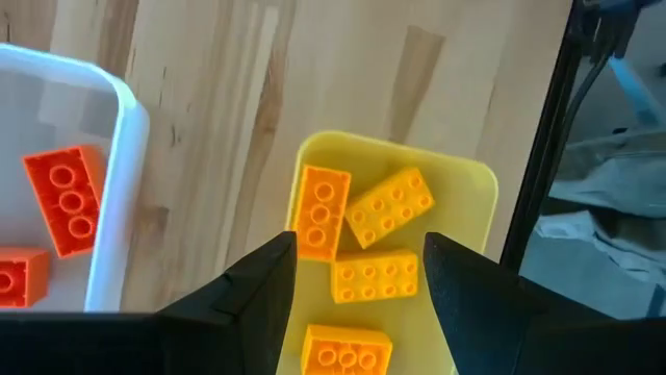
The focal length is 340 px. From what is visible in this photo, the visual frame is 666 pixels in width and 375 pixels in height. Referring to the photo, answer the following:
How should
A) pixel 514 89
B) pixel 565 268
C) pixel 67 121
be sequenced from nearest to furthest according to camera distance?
pixel 67 121
pixel 514 89
pixel 565 268

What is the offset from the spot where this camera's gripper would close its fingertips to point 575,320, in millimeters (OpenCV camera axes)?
(31, 3, -53)

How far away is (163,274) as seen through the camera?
245 millimetres

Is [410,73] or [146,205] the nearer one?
[146,205]

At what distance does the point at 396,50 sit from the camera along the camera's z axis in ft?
0.84

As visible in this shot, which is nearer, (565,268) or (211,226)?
(211,226)

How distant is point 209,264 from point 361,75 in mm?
182

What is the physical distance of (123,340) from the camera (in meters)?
0.04

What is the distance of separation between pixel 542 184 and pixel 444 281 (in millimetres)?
258

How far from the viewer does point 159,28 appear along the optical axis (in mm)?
225

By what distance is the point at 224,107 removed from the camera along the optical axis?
240mm

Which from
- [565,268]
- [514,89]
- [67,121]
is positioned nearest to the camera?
[67,121]

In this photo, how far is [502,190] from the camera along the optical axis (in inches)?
11.44

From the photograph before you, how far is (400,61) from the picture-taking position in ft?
0.85

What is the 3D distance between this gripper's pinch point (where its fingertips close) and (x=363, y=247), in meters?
0.14

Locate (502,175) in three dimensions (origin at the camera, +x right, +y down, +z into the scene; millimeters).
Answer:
(144, -13, 289)

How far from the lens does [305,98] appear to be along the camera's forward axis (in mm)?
250

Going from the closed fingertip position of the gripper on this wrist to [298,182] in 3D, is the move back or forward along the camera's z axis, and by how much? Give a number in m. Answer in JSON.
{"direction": "forward", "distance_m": 0.136}

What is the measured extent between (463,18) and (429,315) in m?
0.24

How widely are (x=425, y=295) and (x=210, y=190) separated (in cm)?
18.9

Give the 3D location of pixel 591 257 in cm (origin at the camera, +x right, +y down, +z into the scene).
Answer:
(99.0, 25.9, 128.8)

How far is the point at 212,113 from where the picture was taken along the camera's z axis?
0.783ft

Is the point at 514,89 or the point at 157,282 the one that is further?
the point at 514,89

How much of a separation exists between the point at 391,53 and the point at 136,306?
26.7 centimetres

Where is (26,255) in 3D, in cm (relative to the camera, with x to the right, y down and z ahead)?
(-19.2, 4.0, 20.7)

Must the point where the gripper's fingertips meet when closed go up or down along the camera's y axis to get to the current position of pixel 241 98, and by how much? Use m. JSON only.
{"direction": "up", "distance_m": 0.085}

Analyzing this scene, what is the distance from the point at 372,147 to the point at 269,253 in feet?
0.61
